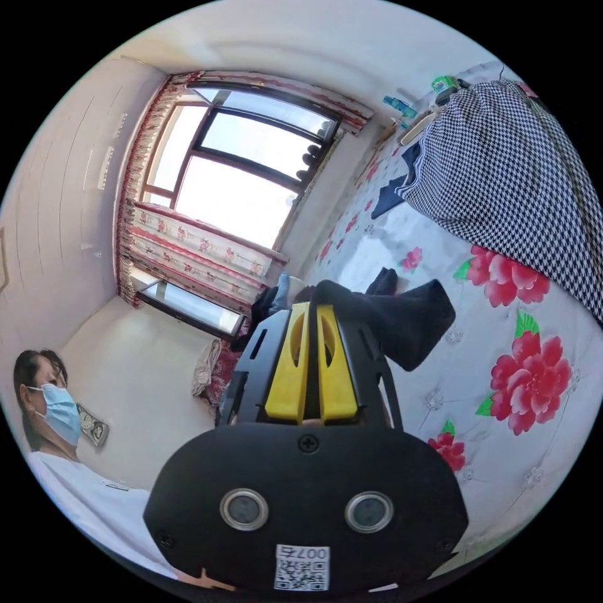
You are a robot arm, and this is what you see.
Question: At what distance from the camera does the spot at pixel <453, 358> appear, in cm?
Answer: 23.2cm.

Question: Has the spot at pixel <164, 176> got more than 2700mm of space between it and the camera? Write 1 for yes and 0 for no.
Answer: 0

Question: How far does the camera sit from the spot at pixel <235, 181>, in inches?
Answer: 58.7in.

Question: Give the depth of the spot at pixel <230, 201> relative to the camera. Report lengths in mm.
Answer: 1595mm.

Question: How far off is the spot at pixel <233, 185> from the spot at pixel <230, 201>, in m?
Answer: 0.172m.

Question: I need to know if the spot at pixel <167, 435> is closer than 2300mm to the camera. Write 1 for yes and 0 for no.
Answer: 1

